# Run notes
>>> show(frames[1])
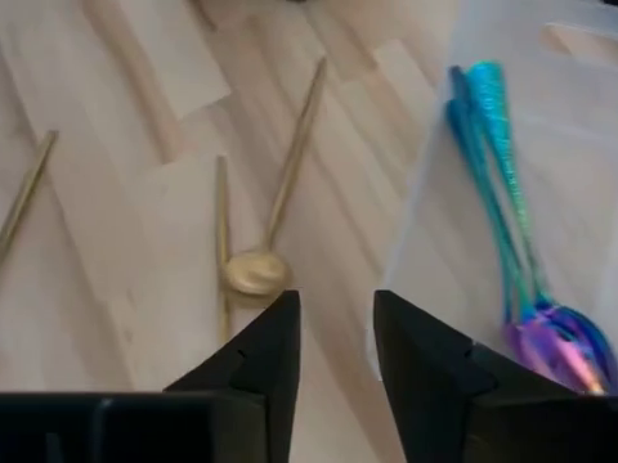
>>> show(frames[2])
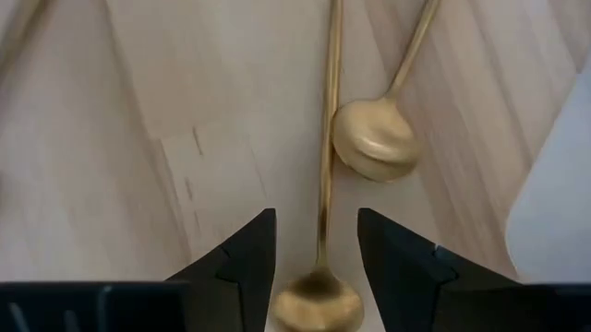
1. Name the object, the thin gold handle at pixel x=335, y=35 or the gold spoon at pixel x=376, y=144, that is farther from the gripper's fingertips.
The thin gold handle.
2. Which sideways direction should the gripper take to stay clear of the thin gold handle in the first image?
Right.
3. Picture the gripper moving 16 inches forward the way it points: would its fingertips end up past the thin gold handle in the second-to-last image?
Yes.
